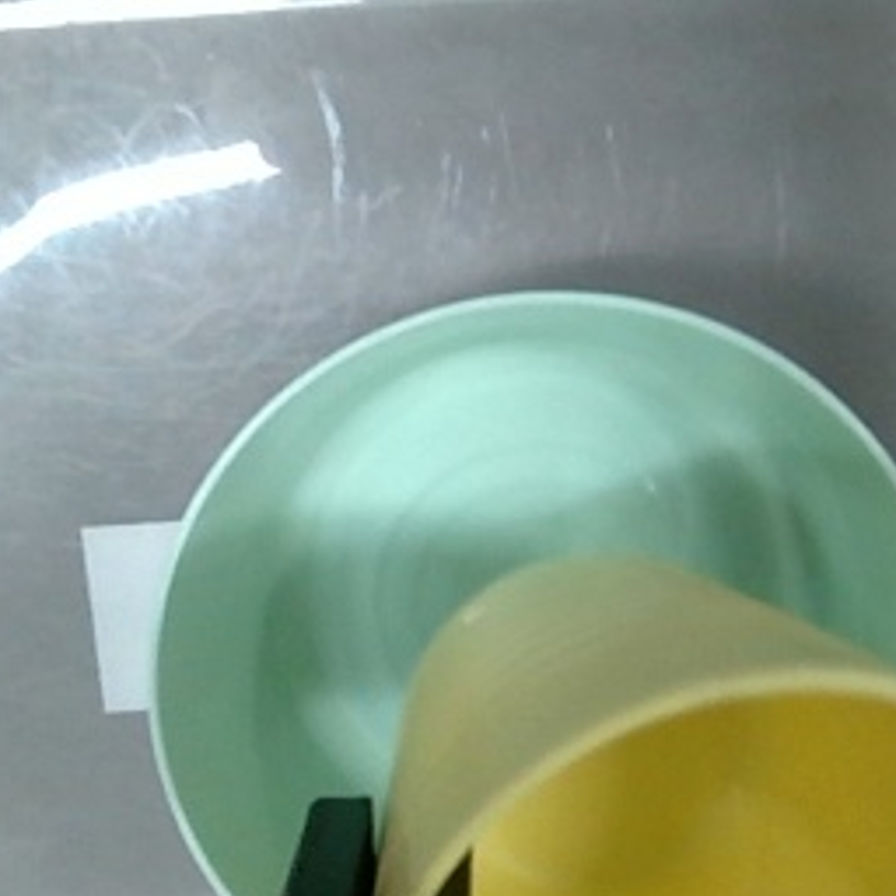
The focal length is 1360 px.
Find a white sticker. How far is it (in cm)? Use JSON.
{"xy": [127, 554], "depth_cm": 24.4}
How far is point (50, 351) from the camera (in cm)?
23.6
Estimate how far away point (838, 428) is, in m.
0.195
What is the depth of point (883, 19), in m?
0.225
